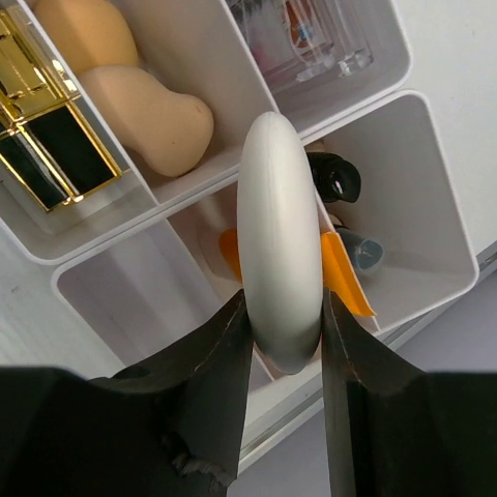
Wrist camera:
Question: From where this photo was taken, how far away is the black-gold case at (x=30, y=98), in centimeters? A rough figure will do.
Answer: 16 cm.

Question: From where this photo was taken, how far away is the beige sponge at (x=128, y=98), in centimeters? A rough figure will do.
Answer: 16 cm.

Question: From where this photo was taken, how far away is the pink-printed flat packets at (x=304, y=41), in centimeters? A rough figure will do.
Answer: 15 cm.

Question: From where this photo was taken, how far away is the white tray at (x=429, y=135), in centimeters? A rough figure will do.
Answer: 16 cm.

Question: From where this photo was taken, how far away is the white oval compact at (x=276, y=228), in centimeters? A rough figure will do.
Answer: 10 cm.

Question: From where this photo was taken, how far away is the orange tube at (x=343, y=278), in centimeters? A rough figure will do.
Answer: 17 cm.

